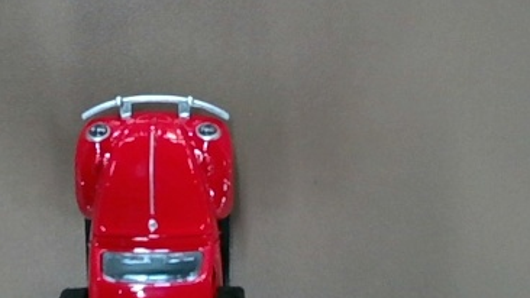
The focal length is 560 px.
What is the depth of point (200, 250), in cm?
14.4
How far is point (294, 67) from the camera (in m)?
0.172
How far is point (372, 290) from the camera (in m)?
0.181
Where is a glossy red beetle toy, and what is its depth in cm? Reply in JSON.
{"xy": [152, 165], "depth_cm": 14.8}
